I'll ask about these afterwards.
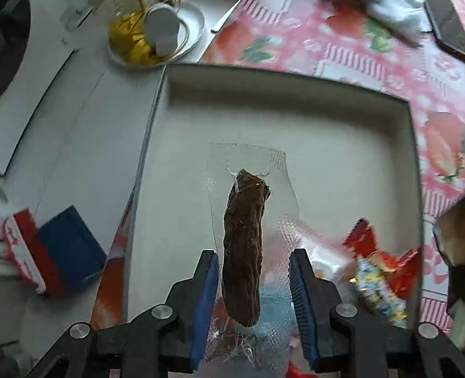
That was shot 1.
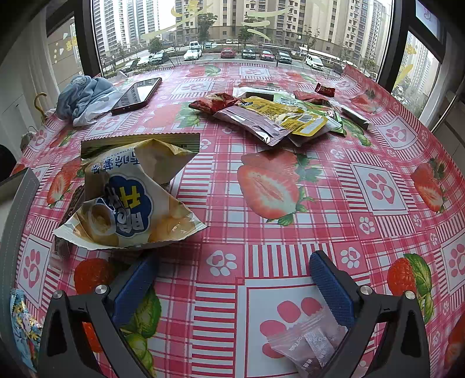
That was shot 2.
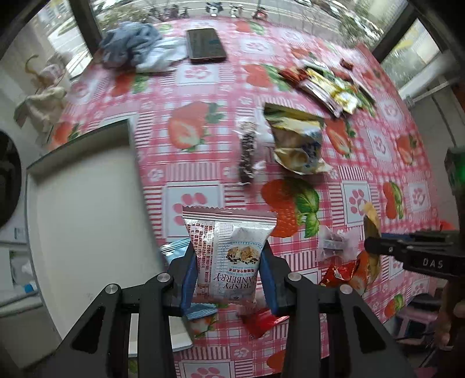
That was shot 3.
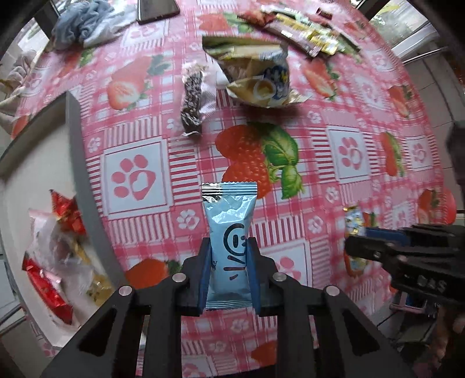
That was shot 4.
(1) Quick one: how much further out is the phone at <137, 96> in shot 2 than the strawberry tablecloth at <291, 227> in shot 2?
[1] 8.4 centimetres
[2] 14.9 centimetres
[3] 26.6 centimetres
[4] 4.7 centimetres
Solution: 2
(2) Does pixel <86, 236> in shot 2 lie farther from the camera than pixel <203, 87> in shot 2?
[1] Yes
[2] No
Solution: 2
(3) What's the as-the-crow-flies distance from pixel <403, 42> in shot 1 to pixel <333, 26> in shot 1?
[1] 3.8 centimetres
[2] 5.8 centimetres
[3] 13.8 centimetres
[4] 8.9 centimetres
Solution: 4
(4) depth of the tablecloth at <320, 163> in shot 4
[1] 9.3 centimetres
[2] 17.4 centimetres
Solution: 2
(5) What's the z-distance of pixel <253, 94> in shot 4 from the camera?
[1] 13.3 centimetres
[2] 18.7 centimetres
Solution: 1
